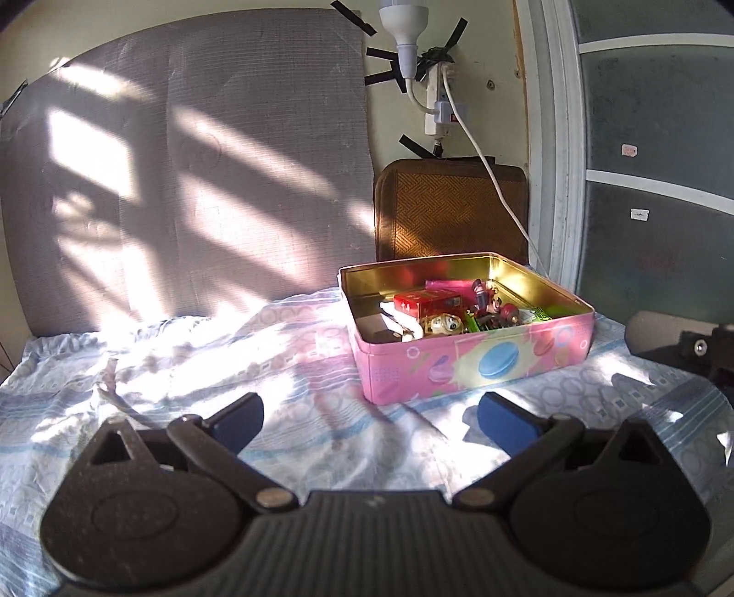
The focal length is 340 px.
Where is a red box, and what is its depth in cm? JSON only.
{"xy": [419, 303], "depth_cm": 45.1}
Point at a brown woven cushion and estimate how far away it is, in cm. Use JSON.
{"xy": [431, 206], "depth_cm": 61.2}
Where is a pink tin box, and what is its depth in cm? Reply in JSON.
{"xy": [396, 372], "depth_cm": 33.5}
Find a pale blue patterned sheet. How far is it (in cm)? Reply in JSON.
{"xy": [322, 436], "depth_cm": 30.3}
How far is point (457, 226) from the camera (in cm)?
64.4
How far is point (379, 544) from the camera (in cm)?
4.7
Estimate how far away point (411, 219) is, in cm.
61.2
